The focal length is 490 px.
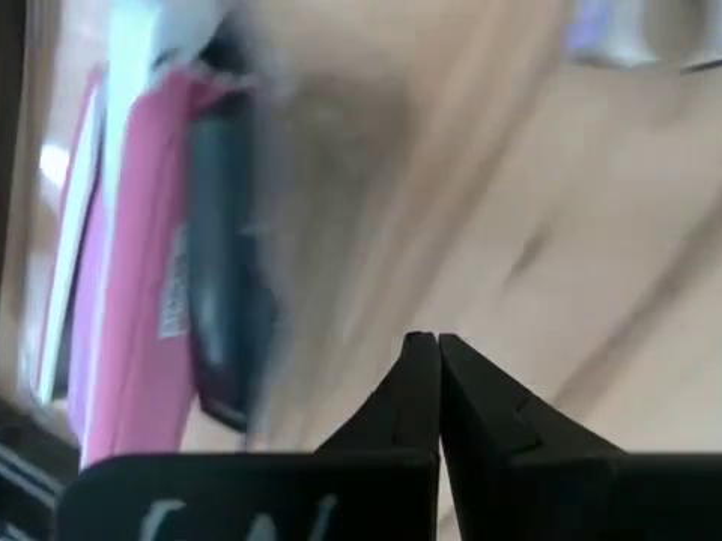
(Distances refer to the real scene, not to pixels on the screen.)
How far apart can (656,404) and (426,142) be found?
11.6cm

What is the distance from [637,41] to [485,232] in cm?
6.7

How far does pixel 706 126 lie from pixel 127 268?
0.521ft

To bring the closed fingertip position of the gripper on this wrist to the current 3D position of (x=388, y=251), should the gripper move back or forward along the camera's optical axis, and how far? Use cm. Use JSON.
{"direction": "forward", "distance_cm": 6.2}

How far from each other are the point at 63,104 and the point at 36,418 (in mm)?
167

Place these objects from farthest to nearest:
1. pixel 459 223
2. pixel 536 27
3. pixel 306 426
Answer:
pixel 306 426 > pixel 459 223 > pixel 536 27

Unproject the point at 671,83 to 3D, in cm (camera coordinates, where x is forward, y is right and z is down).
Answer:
(12.7, 8.5, -5.1)

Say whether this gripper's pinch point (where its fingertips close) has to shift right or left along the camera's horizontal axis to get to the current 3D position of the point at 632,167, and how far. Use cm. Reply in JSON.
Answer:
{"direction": "right", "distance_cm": 6.1}

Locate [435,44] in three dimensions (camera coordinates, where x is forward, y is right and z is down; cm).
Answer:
(14.5, 2.2, -6.8)

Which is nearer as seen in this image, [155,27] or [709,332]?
[155,27]

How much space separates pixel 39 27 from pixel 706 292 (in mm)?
245

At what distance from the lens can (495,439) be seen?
62 mm

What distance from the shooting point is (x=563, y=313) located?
0.156 metres

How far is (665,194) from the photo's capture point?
0.135m

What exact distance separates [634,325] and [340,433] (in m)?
0.124

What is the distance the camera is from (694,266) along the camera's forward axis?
0.139 meters

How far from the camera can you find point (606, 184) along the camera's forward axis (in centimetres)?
14.0

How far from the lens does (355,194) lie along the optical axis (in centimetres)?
16.6

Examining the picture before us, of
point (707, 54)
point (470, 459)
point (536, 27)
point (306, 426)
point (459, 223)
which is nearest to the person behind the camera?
point (470, 459)

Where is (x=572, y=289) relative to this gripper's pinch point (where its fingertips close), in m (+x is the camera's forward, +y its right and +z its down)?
(0.045, 0.051, -0.014)

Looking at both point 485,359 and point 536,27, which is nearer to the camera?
point 485,359

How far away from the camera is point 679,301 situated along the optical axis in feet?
0.469

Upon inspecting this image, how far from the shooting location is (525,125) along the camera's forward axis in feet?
0.469

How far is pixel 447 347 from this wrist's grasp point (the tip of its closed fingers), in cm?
1.2

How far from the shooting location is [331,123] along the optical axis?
0.161 m

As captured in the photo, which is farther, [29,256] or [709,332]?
[29,256]

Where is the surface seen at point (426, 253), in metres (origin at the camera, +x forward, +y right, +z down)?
(0.166, 0.023, -0.006)
